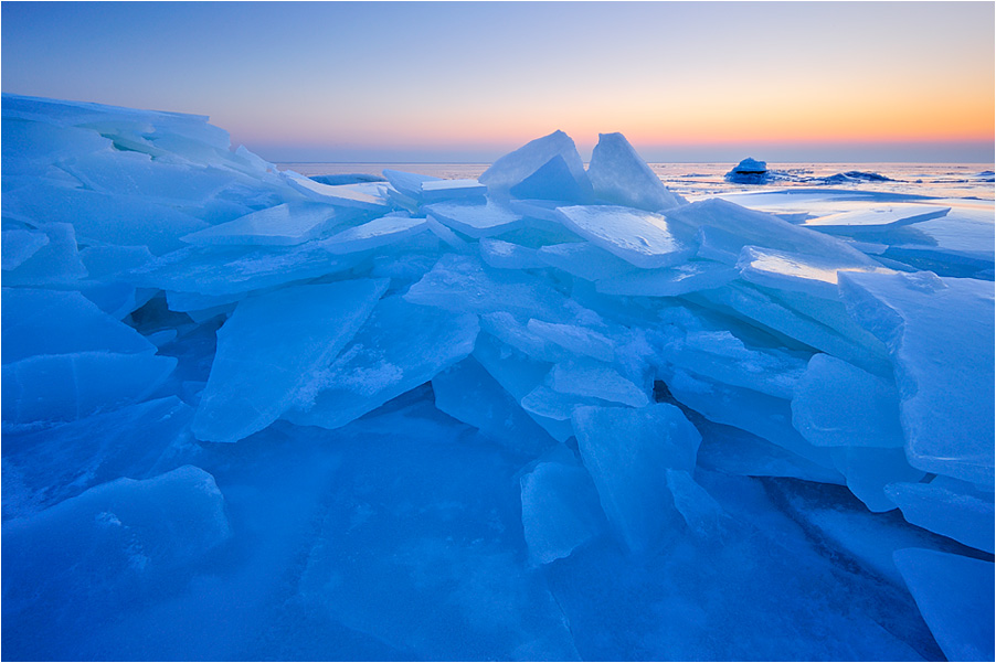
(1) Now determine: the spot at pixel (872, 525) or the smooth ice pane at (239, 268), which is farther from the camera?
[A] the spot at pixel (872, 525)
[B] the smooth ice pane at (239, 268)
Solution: B
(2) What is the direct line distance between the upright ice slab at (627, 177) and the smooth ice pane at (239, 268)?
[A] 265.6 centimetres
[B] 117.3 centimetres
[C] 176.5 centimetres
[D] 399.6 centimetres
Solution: A
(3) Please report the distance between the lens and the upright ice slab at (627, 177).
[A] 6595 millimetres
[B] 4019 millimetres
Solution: B
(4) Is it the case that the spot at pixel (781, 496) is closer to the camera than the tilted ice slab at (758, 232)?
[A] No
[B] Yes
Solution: B
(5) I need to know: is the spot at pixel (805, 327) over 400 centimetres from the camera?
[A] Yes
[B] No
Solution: B
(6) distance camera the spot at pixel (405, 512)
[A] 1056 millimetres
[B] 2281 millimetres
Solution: B
